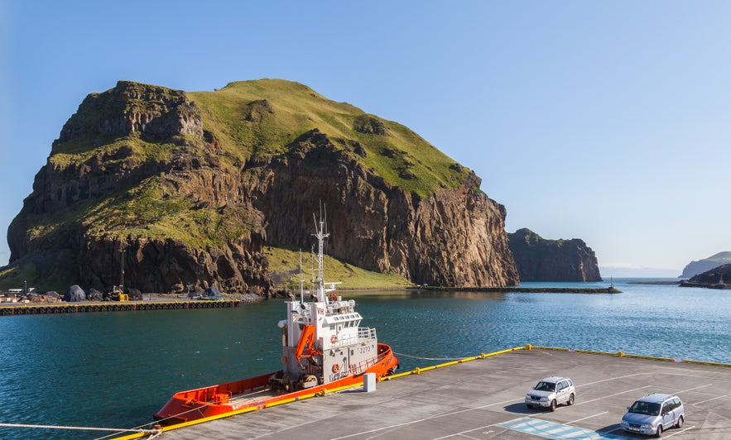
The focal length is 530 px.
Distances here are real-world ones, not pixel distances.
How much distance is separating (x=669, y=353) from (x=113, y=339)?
78.5 m

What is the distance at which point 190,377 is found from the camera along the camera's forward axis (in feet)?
175

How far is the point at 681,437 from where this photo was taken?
1056 inches

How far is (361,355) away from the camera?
1753 inches

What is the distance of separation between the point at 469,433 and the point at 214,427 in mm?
13714

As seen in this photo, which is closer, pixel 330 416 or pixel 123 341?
pixel 330 416

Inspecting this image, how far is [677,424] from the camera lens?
2808cm

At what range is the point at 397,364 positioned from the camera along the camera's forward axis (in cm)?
5147

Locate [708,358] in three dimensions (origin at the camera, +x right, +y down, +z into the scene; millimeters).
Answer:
(43238, 17493, 66375)

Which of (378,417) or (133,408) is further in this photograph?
(133,408)

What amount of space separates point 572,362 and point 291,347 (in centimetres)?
2578

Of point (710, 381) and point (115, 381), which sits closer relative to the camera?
point (710, 381)

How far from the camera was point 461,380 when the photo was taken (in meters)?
40.4

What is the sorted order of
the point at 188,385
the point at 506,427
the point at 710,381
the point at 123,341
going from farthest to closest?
the point at 123,341 > the point at 188,385 > the point at 710,381 > the point at 506,427

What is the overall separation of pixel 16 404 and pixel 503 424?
39926 mm

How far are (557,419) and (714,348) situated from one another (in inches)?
2381

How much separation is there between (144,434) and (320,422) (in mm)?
9155

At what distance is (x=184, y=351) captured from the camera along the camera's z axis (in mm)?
68250

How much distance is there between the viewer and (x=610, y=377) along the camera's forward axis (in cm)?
4122

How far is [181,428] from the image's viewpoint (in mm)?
28562

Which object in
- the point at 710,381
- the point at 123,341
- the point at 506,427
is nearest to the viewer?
the point at 506,427

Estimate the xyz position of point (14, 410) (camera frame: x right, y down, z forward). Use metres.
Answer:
(-28.21, 15.33, 42.28)

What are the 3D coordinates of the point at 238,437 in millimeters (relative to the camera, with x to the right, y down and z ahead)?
(-6482, 11049, 26750)
